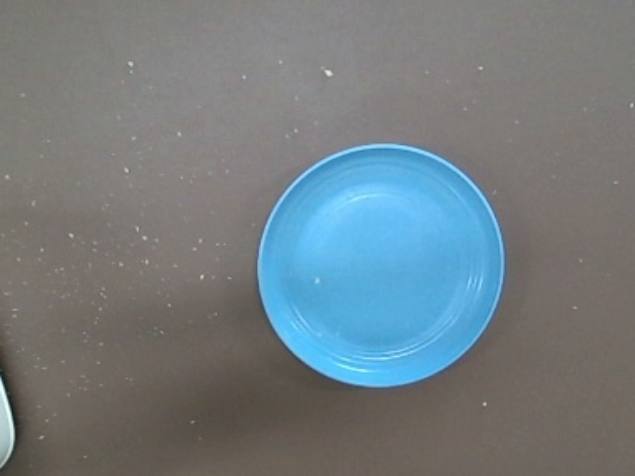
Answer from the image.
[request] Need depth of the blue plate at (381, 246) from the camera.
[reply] Looks like 53.1 centimeters.
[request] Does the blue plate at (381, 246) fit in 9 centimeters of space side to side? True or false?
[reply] false
